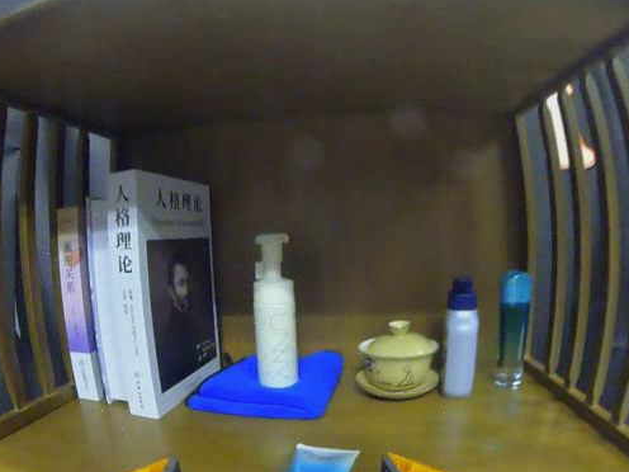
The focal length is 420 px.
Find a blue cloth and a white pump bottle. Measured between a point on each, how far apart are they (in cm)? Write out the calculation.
Blue cloth: pixel (232, 393), depth ≈ 41.2 cm
White pump bottle: pixel (272, 288), depth ≈ 44.1 cm
Gap in the image plane ≈ 13.0 cm
Depth gap = 44.1 - 41.2 = 2.9 cm
Straight-line distance = √(gap in the image plane² + depth gap²) = √(13.0² + 2.9²) = 13.3 cm
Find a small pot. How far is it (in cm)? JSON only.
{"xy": [396, 352], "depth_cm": 39.8}
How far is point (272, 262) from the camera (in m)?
0.450
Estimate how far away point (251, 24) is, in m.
0.253
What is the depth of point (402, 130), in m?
0.491
